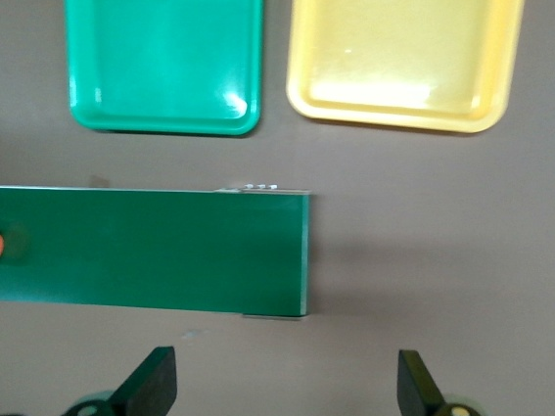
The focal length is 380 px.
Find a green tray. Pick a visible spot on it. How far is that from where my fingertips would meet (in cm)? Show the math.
Where the fingertips would meet: at (290, 358), depth ≈ 16.4 cm
Green tray: at (201, 251), depth ≈ 46.2 cm
Forward = object depth - fingertip depth = 46.2 - 16.4 = 29.8 cm
Right of the fingertips ≈ -12.9 cm
Down from the fingertips ≈ -2.3 cm
Total distance = √(forward² + right² + down²) = √(29.8² + (-12.9)² + (-2.3)²) = 32.6 cm
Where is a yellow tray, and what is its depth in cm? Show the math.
Pixel: (398, 55)
Edge pixels: (291, 42), (513, 59)
Apparent size = √((513 - 291)² + (59 - 42)²) = 223 px
Real size ≈ 26.7 cm
Distance = focal length × real size / apparent size = 380 × 26.7 / 223 = 45.5 cm
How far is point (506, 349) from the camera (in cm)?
52.5
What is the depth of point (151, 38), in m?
0.50
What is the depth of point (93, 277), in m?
0.47
